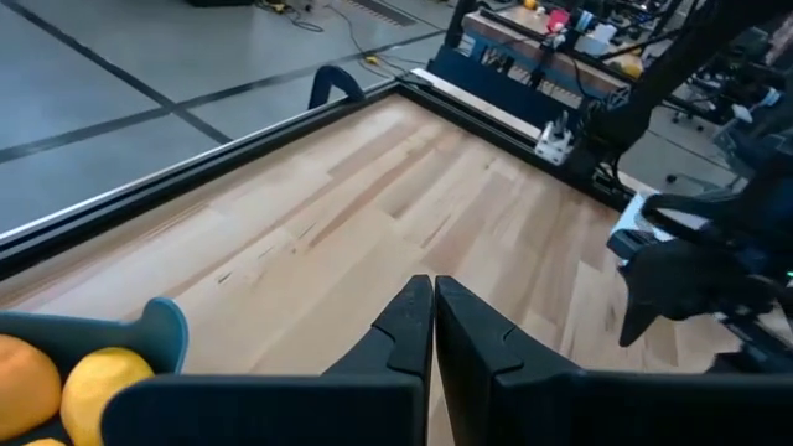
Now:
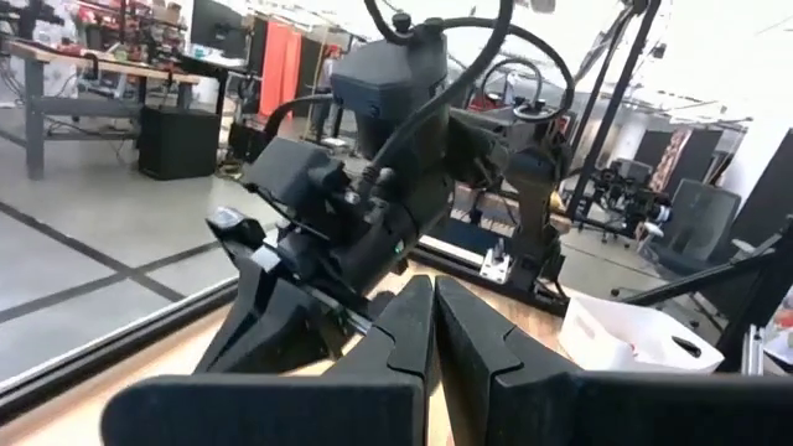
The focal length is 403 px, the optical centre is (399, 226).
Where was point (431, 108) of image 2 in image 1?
moved
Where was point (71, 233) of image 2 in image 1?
[111, 60]
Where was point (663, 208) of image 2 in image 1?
[773, 91]
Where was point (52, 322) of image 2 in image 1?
[105, 151]
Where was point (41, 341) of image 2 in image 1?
[98, 167]
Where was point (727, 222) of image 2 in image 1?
out of view
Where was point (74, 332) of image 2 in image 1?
[126, 162]
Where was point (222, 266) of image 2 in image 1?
[265, 108]
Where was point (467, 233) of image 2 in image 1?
[525, 98]
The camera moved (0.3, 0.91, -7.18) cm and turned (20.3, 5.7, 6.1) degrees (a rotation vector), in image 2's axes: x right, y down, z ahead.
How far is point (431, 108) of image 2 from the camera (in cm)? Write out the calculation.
In image 1: it moved, so can't triangulate
Estimated depth ≈ 22.0 cm
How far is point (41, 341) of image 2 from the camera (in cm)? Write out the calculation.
In image 1: (98, 167)
Lens distortion: small
Without the rotation = (98, 167) rotated by (-20.3, -5.7, -6.1) degrees = (24, 351)
Parallax in x = 24 - 41 = -17 px
Pixels from centre = 24 - 399 = -375 px
Depth = (focal length * move right - pixels from centre * move ahead) / parallax = (403 * 0.3 - (-375) * (-7.18)) / (-17) = (120.9 - 2692.5) / (-17) = -2571.6 / (-17) = 151.3 cm
